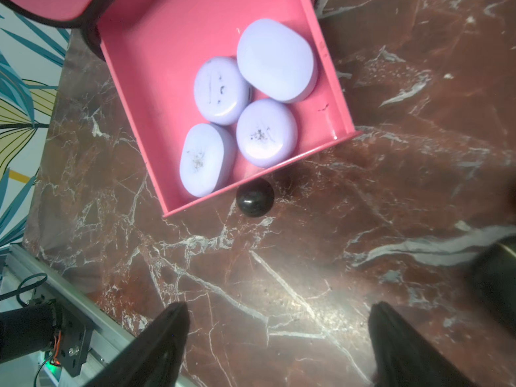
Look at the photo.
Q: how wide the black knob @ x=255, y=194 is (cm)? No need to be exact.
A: 3cm
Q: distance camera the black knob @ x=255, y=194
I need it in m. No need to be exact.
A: 0.17m
